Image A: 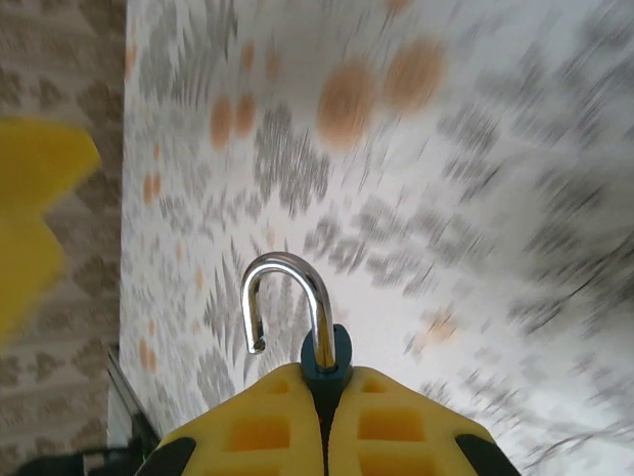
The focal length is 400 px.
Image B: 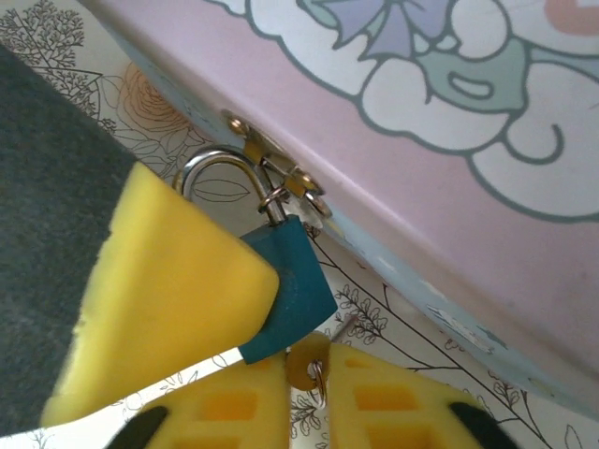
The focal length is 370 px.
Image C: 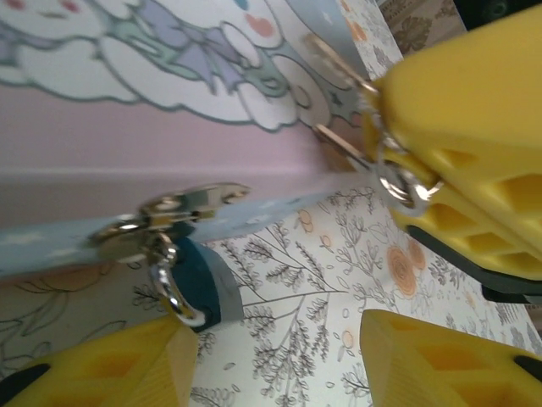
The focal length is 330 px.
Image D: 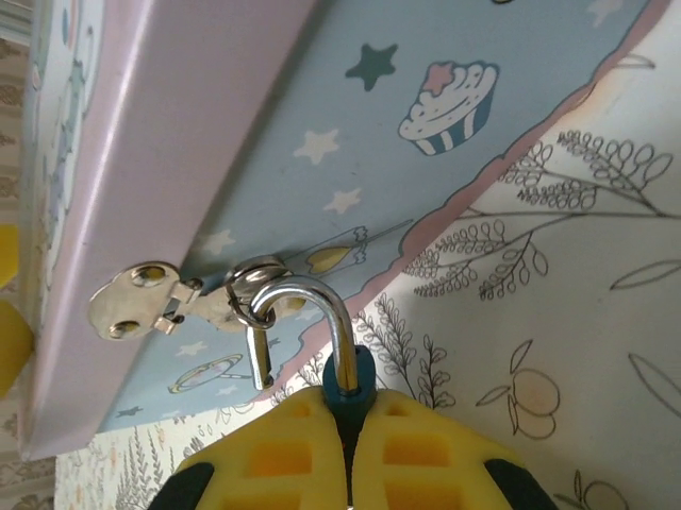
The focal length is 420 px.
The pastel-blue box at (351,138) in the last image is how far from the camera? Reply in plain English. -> About 6.6 cm.
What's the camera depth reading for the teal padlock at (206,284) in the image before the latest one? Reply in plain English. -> Somewhere near 8.4 cm.
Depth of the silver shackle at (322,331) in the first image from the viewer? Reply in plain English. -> The silver shackle at (322,331) in the first image sits about 8.3 cm away.
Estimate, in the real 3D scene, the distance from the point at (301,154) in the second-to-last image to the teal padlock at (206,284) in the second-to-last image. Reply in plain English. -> Close to 4.1 cm.
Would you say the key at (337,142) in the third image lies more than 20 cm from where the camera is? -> no
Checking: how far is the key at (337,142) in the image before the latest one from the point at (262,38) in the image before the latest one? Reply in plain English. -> About 3.0 cm.
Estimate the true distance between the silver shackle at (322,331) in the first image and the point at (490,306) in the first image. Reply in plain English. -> The distance is about 7.5 cm.
